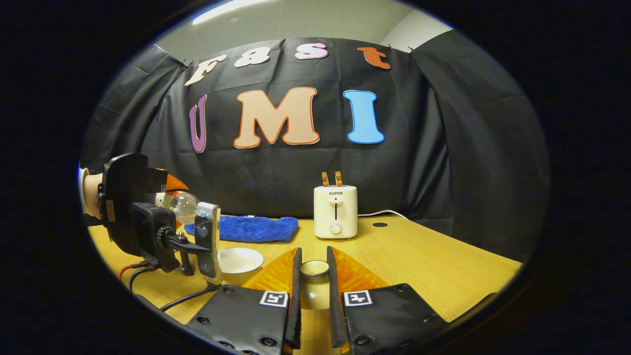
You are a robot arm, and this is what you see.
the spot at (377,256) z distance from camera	31.1 centimeters
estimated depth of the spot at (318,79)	68.2 centimeters
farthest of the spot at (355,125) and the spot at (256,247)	the spot at (355,125)
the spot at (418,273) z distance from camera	19.7 centimeters
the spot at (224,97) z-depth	66.6 centimeters
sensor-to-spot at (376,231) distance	49.6 centimeters
